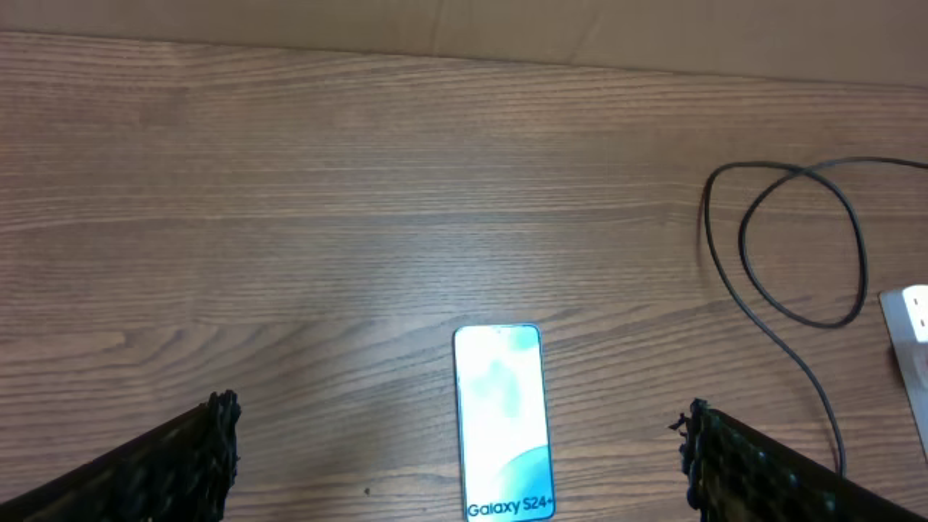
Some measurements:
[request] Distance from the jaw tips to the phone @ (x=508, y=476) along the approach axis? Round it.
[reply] 0.19 metres
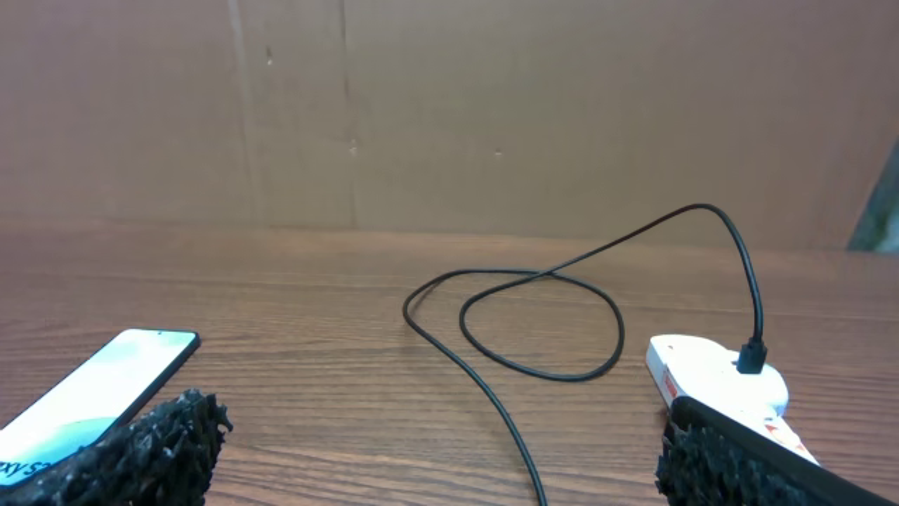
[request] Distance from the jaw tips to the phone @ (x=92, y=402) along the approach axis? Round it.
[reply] 0.18 metres
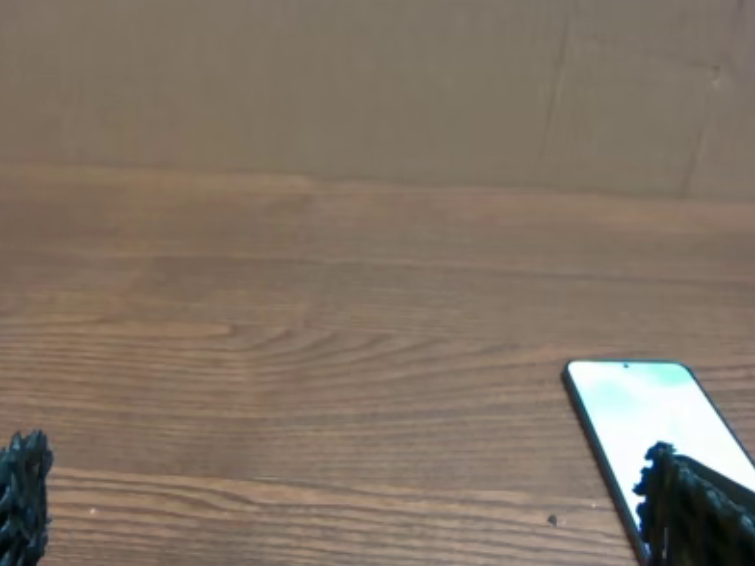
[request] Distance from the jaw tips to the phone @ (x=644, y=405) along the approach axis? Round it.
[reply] 0.20 metres
